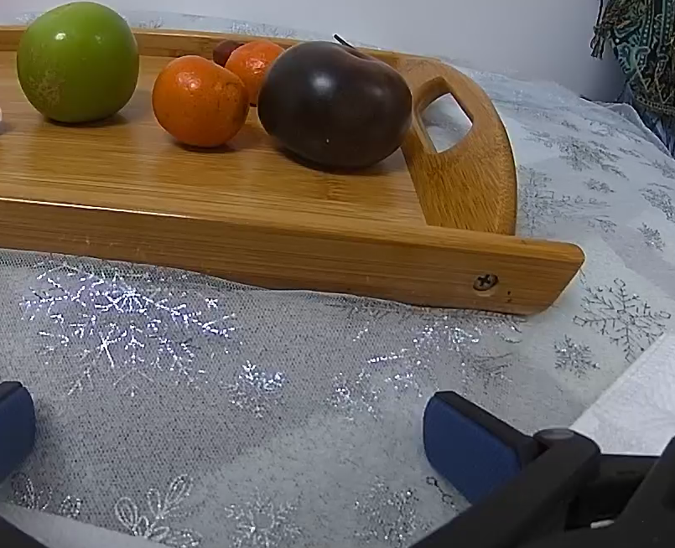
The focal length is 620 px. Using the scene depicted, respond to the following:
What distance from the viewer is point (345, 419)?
0.519ft

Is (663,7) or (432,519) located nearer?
(432,519)

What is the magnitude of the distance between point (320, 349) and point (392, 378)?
21 millimetres

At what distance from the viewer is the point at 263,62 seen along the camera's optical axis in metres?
0.303

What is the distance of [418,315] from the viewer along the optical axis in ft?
0.622

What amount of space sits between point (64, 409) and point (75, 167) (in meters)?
0.120

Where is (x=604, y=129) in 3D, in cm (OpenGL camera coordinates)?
(21.6, 11.0, -45.7)

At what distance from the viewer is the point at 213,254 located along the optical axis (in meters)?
0.181

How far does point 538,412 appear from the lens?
0.170 metres

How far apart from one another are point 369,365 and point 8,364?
9.9cm

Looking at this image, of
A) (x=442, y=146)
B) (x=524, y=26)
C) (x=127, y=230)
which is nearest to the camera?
(x=127, y=230)

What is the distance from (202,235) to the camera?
0.177 metres

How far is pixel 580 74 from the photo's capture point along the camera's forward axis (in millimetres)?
704

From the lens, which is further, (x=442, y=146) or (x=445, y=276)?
(x=442, y=146)

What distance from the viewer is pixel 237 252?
0.594 feet

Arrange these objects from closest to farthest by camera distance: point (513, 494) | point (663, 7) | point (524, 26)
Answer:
point (513, 494) → point (663, 7) → point (524, 26)

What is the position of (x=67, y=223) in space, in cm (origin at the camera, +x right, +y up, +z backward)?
(-8.0, 1.5, -17.4)

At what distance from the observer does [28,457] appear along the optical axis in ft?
0.430

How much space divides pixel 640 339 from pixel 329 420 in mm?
122

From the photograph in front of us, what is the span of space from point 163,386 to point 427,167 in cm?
15.2

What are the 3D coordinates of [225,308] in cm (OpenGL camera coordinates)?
(-3.2, -1.0, -17.6)

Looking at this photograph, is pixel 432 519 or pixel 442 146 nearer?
pixel 432 519

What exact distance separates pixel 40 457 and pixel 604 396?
155 mm
